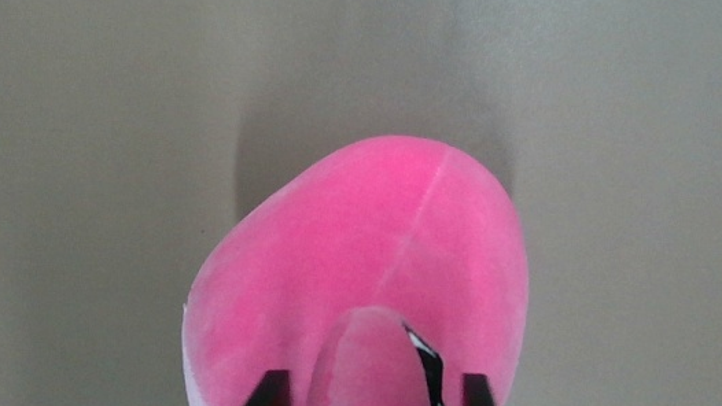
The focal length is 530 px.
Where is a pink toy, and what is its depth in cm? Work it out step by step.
Location: (394, 232)
Opposite edges: (183, 340), (520, 340)
Size in the image = 520 − 183 = 337 px
Real size ≈ 11.5 cm
Depth = focal length × real size / size in the image = 530 × 11.5 / 337 = 18.1 cm
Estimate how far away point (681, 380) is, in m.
0.29
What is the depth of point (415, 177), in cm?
18.7
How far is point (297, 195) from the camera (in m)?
0.19
